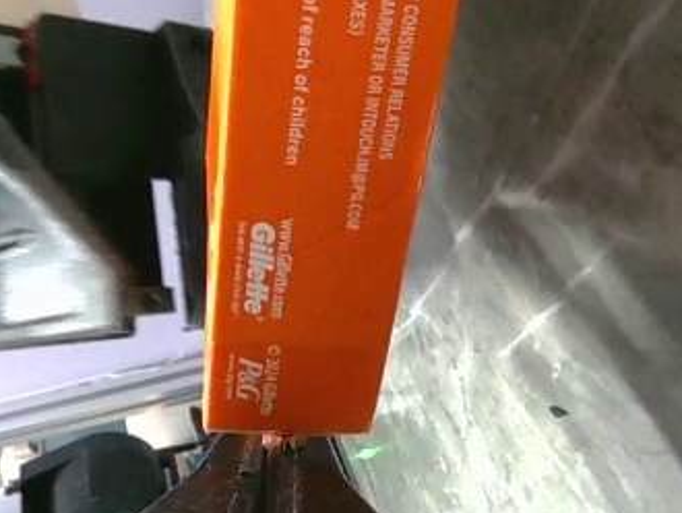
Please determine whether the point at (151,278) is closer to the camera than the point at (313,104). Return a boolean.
false
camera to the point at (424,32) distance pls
around 0.083m
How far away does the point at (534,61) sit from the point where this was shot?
around 0.152m
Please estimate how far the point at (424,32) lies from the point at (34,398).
around 0.741m
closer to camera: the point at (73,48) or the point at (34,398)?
the point at (73,48)
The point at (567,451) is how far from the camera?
around 0.168m
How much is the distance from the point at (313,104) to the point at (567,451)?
around 0.112m
